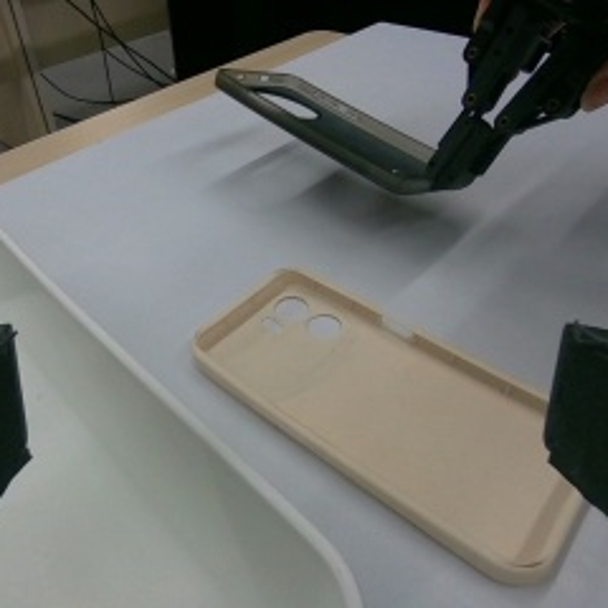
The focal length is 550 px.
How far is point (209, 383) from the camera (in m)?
0.258
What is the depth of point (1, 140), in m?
2.003
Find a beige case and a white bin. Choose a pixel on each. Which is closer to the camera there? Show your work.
Beige case: at (393, 424), depth ≈ 23.4 cm
White bin: at (84, 343), depth ≈ 16.5 cm
Comparison: 16.5 < 23.4
Answer: white bin
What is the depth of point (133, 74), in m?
2.066
